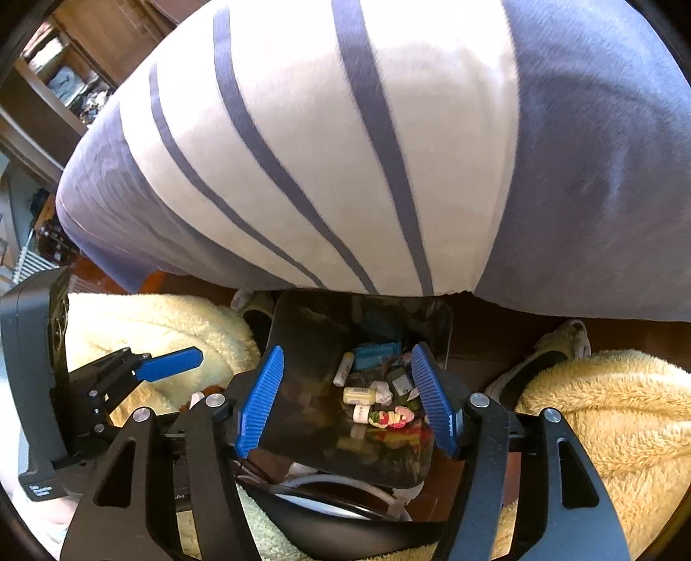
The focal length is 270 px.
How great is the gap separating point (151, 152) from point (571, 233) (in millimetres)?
221

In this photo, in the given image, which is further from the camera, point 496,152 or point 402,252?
point 402,252

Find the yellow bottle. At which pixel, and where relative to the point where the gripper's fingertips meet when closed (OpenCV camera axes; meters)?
(361, 395), offset (0.026, 0.150, 0.294)

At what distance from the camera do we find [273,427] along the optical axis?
27.8 centimetres

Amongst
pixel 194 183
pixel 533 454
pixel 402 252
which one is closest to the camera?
pixel 533 454

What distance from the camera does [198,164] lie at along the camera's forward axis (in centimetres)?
11.2

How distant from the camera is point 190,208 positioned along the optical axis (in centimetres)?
15.0

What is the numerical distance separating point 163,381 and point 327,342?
10.02 inches

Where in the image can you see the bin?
[449,328]

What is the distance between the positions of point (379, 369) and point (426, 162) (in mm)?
401

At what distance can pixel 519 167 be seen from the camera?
72 millimetres

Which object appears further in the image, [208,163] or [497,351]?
[497,351]

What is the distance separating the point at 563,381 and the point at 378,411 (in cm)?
29.8

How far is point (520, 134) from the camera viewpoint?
0.06 meters

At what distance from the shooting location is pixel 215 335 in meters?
0.33

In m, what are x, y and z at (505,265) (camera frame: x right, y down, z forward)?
(0.100, -0.012, 0.144)

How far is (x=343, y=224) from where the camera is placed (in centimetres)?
14.4

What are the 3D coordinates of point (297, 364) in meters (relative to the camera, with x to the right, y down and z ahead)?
(-0.063, 0.105, 0.340)

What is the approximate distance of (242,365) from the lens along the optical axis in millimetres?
360
